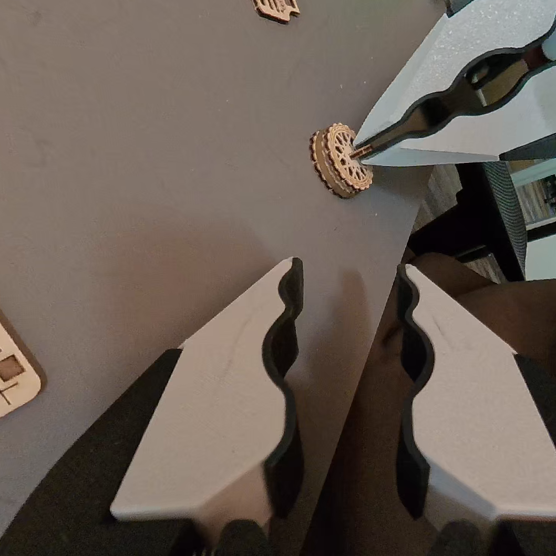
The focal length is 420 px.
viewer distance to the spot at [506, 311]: 9.9 inches
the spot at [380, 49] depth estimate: 11.8 inches
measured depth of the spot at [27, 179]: 4.6 inches
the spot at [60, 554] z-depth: 2.4 inches
